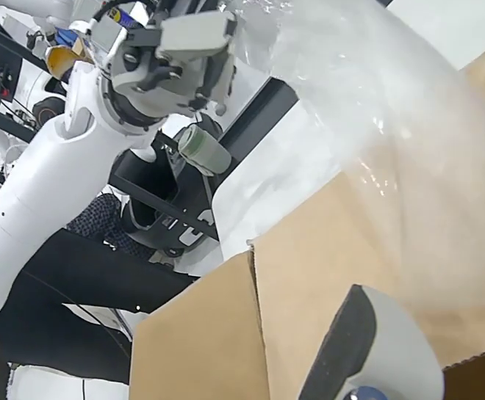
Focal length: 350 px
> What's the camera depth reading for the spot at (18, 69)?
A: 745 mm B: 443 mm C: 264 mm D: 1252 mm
D: 1252 mm
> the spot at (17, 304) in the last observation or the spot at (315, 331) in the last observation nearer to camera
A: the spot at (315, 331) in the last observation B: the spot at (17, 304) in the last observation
A: the spot at (315, 331) in the last observation
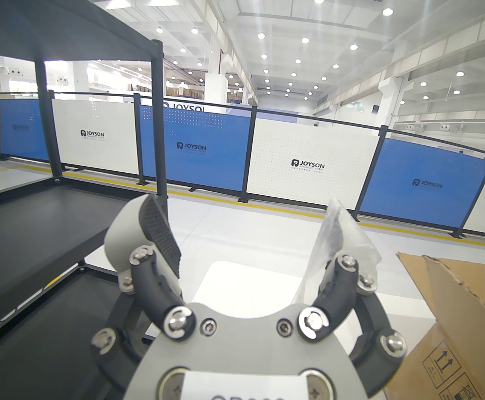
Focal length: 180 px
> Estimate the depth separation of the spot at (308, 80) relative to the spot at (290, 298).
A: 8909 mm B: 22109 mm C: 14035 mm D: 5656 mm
D: 5656 mm
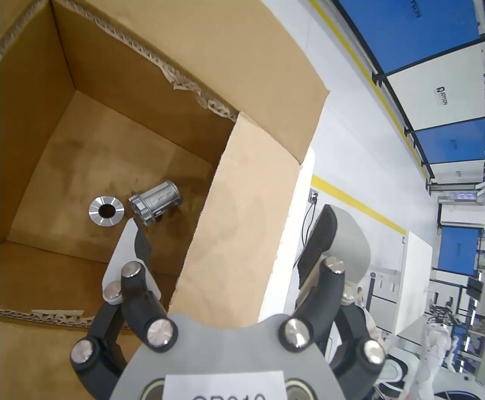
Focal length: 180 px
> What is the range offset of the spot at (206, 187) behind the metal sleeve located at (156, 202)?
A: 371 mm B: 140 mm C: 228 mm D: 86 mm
D: 86 mm
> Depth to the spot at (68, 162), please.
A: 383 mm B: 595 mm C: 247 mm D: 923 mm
C: 247 mm
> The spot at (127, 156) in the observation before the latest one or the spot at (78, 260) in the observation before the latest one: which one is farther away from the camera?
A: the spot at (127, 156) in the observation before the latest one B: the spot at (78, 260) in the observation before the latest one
A: the spot at (127, 156) in the observation before the latest one
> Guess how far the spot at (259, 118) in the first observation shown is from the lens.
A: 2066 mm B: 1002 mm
B: 1002 mm
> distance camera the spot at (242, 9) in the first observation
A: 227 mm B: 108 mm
A: 227 mm
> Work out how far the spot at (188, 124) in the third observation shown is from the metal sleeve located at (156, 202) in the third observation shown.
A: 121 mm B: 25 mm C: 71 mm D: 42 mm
A: 121 mm
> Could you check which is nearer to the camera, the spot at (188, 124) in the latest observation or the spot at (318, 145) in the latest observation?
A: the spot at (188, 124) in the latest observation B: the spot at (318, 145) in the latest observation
A: the spot at (188, 124) in the latest observation
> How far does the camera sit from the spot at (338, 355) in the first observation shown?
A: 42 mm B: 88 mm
B: 88 mm
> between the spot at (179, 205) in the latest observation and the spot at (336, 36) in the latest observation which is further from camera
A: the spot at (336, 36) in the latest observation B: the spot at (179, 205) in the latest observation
A: the spot at (336, 36) in the latest observation
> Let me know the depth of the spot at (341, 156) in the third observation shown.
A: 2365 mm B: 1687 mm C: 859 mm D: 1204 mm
B: 1687 mm
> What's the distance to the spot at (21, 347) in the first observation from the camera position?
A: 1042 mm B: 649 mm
B: 649 mm
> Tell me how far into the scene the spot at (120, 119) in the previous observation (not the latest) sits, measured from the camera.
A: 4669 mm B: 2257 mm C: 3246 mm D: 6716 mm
B: 2257 mm
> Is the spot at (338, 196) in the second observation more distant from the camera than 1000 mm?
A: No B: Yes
B: Yes
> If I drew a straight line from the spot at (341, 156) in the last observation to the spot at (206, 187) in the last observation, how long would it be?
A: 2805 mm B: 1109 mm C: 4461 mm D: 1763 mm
D: 1763 mm
